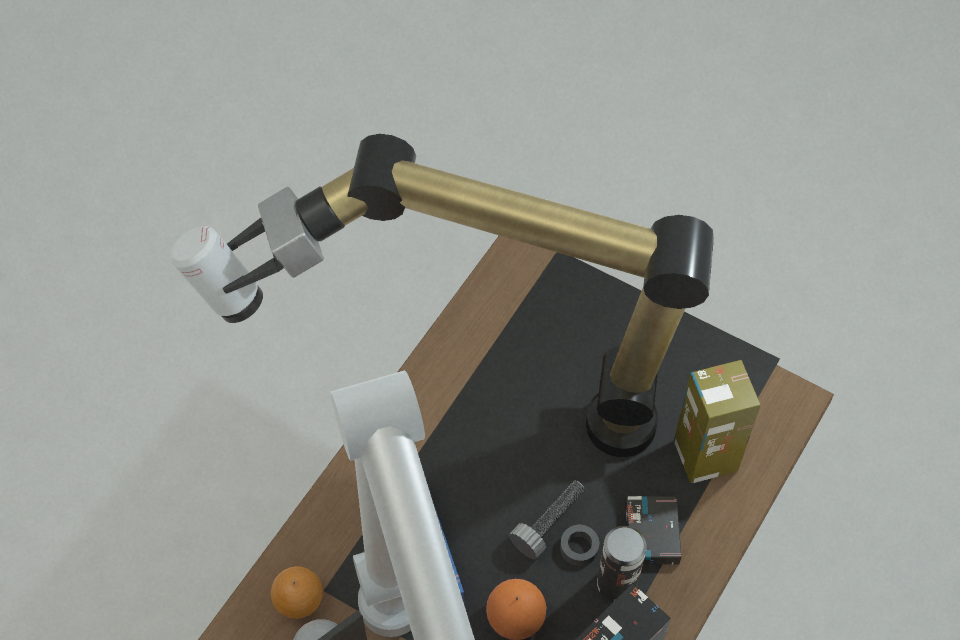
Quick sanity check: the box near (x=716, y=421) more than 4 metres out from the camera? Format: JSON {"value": false}
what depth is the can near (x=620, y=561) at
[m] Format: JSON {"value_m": 1.86}
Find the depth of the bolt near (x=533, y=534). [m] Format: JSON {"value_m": 1.97}
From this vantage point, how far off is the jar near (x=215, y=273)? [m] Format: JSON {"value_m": 1.87}
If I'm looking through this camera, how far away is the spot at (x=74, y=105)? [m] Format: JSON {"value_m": 3.55}
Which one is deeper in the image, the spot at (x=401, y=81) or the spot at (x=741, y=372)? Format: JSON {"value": "spot at (x=401, y=81)"}
